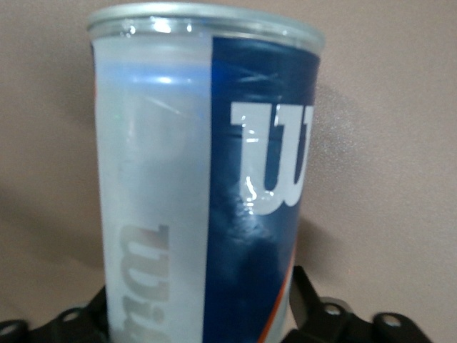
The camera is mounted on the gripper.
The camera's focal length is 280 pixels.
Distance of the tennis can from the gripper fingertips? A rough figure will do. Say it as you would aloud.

Ten centimetres

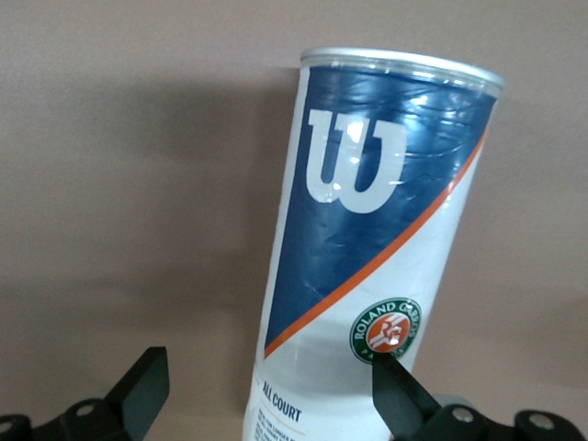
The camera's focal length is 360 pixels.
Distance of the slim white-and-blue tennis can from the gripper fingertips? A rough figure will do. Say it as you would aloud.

Eight centimetres

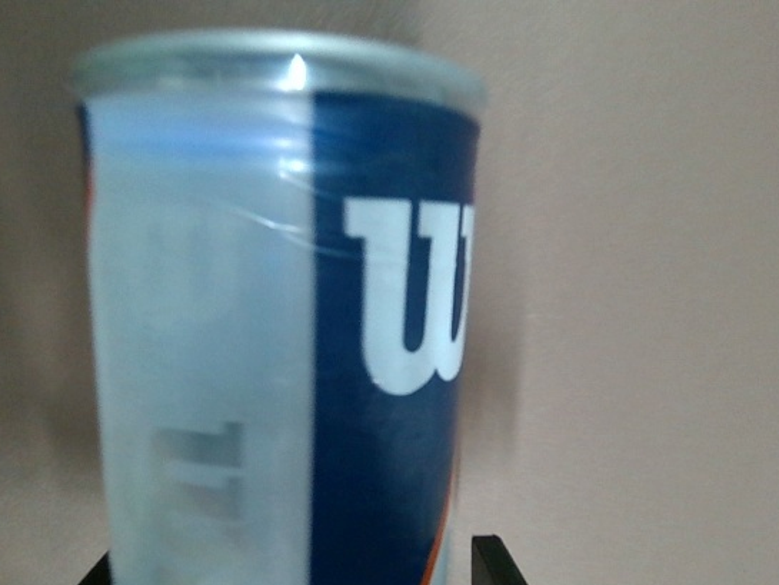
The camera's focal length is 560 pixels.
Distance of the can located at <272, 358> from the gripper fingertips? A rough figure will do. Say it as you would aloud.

Nine centimetres

